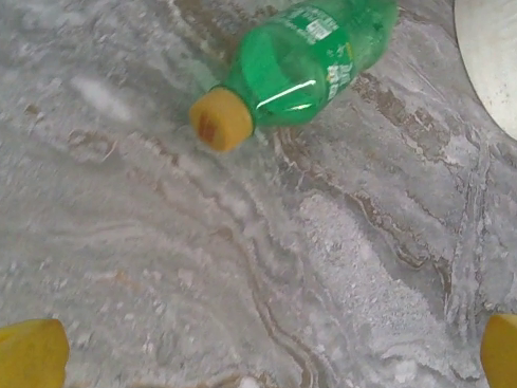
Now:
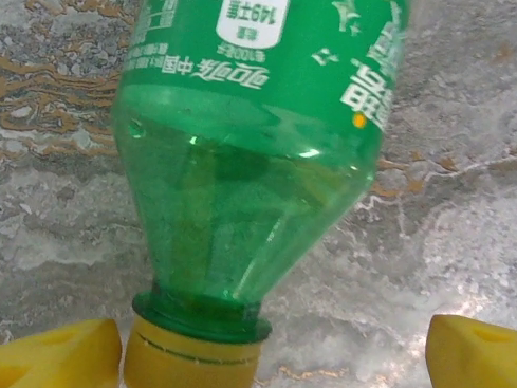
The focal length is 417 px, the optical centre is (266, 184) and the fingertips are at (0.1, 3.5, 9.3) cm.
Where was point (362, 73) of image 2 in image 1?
[335, 68]
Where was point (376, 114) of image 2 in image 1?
[331, 85]
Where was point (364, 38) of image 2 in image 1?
[340, 60]
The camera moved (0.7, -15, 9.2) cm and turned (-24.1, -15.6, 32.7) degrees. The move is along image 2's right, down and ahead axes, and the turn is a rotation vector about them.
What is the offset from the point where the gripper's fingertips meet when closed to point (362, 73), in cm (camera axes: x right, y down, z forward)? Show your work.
Same point in image 1: (335, 68)
Lens distortion: small
Corrected for the turn = (335, 68) rotated by (24.1, 15.6, -32.7) degrees = (327, -238)
Disparity in y = -238 − 73 = -311 px
Pixels from centre = -238 − 184 = -422 px
Depth = (focal length × move down − pixels from centre × move ahead) / disparity = (417 × (-15) − (-422) × 9.2) / (-311) = (-6255 − (-3882.4)) / (-311) = -2372.6 / (-311) = 7.6 cm
Right of the camera = (x − centre x) × depth / focal length = (362 − 266) × 7.6 / 417 = 1.7 cm
Down from the camera = (y − centre y) × depth / focal length = (73 − 184) × 7.6 / 417 = -2.0 cm
From the fingertips = (right, down, depth) − fingertips = (1.7, -2.0, 7.6) − (0.1, 3.5, 9.3) = (1.6, -5.5, -1.7) cm
Between the fingers? no
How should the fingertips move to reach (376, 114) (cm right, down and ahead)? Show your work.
Same point in image 1: (331, 85)
Lens distortion: small
Corrected for the turn = (331, 85) rotated by (24.1, 15.6, -32.7) degrees = (334, -209)
Disparity in y = -209 − 114 = -323 px
Pixels from centre = -209 − 184 = -393 px
Depth = (focal length × move down − pixels from centre × move ahead) / disparity = (417 × (-15) − (-393) × 9.2) / (-323) = (-6255 − (-3615.6)) / (-323) = -2639.4 / (-323) = 8.2 cm
Right of the camera = (x − centre x) × depth / focal length = (376 − 266) × 8.2 / 417 = 2.2 cm
Down from the camera = (y − centre y) × depth / focal length = (114 − 184) × 8.2 / 417 = -1.4 cm
From the fingertips = (right, down, depth) − fingertips = (2.2, -1.4, 8.2) − (0.1, 3.5, 9.3) = (2.1, -4.9, -1.1) cm
Between the fingers? no
